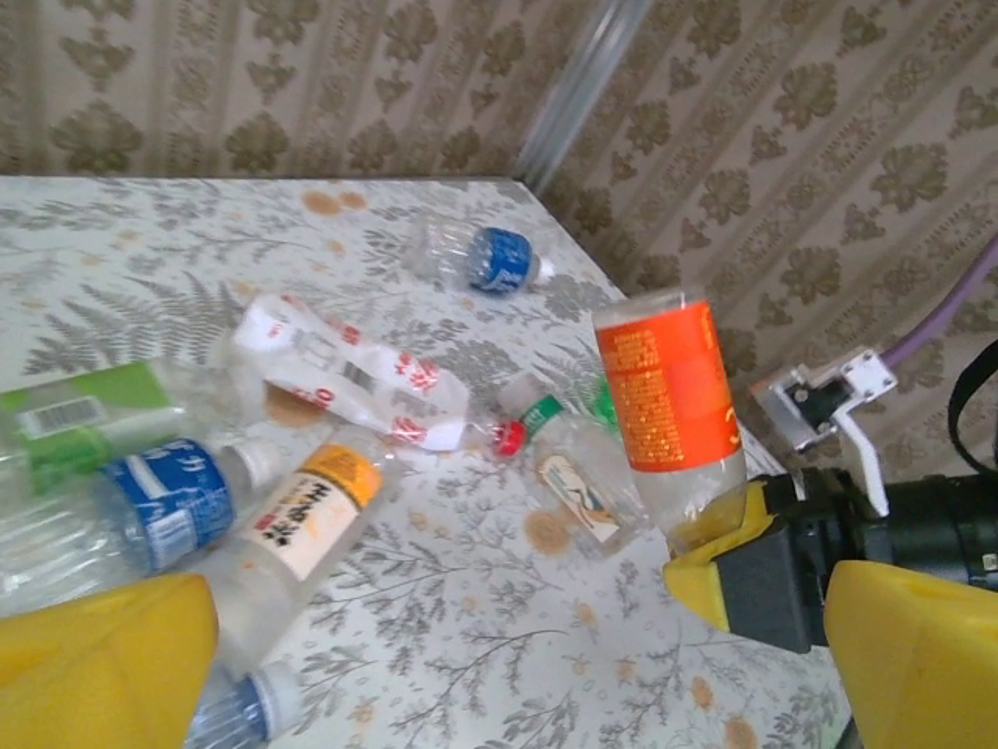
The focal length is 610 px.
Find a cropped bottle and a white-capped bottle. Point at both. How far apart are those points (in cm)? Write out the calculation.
Cropped bottle: at (265, 573), depth ≈ 30.9 cm
White-capped bottle: at (70, 425), depth ≈ 31.3 cm
Offset across the image ≈ 12.8 cm
Depth offset = 31.3 - 30.9 = 0.4 cm
Distance = √(offset across the image² + depth offset²) = √(12.8² + 0.4²) = 12.8 cm
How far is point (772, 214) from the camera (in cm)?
70.8
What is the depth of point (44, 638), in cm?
7.2
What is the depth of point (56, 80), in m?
0.463
